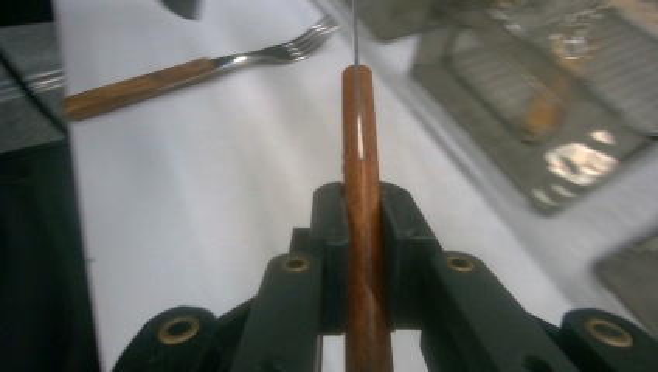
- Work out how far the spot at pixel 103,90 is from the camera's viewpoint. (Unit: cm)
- 22.6 cm
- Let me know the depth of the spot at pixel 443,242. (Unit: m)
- 0.192 m
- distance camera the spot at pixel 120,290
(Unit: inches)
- 6.5 in
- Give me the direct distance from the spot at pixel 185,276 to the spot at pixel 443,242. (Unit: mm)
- 141 mm
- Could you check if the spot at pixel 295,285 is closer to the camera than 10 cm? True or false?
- True
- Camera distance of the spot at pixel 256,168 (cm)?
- 21.1 cm
